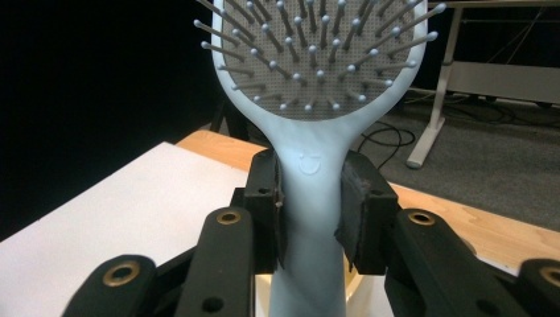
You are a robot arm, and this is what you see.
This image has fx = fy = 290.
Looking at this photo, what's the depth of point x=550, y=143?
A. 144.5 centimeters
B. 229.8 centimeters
A.
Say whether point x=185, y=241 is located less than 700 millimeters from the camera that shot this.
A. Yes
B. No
A.
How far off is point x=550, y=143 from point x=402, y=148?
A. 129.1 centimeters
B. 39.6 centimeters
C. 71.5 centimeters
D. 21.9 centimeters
C.
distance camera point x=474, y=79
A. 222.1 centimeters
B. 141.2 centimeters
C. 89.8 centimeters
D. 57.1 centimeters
B.
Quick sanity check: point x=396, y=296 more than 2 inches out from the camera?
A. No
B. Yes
B.
